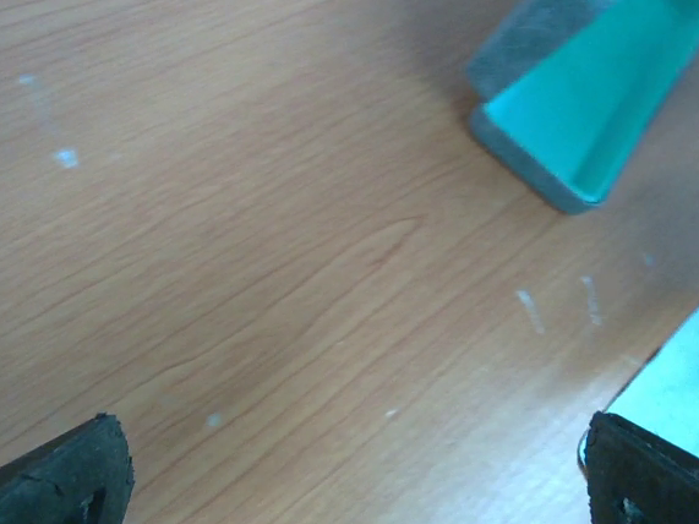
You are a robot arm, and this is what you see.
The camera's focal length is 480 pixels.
Measured at the fingertips, my distance to the open teal case at x=598, y=98 is 21.4 cm.
